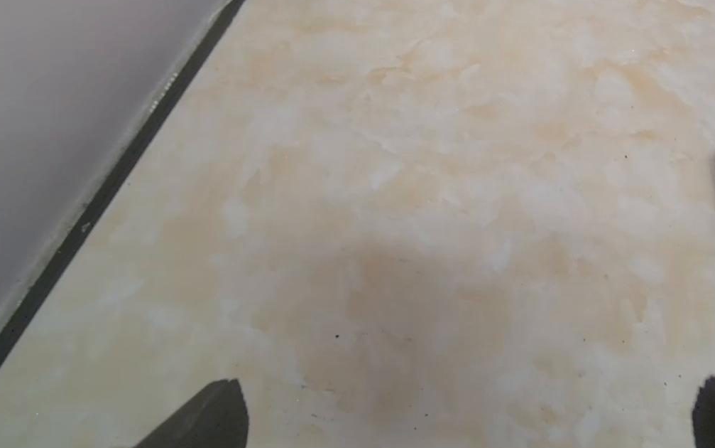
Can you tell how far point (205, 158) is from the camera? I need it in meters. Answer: 0.324 m.
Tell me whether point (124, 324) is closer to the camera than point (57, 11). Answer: Yes.
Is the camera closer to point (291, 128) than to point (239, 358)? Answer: No.
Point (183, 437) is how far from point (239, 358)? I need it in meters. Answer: 0.171 m.
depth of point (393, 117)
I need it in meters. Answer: 0.310 m.
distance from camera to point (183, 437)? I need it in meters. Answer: 0.091 m.
